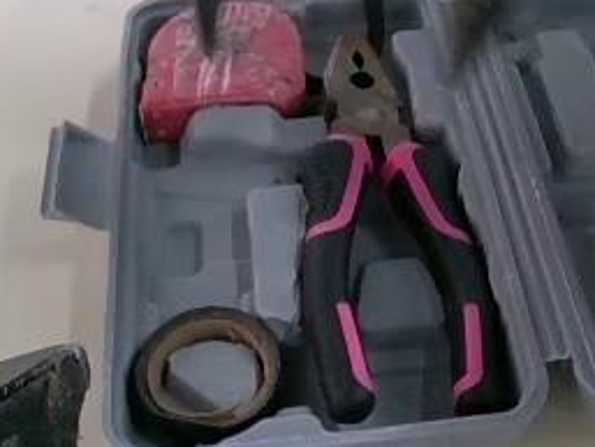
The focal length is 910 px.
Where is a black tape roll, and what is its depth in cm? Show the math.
Location: (158, 415)
Edges: (130, 376), (278, 376)
Apparent span = 278 - 130 = 148 px
Real span ~ 4.0 cm
Distance from the camera = focal length * real span / apparent span = 910 * 4.0 / 148 = 24.6 cm
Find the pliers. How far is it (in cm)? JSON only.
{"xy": [369, 126], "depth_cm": 30.3}
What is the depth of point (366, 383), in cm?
24.1
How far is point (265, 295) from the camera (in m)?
0.262
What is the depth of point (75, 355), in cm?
10.1
